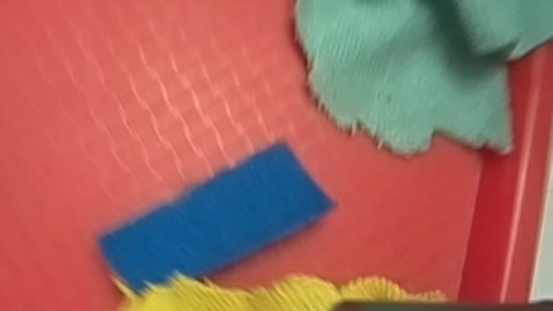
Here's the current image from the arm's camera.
- the blue sponge near (264, 199) breadth (cm): 2.6
- the blue sponge near (264, 199) major axis length (cm): 6.6
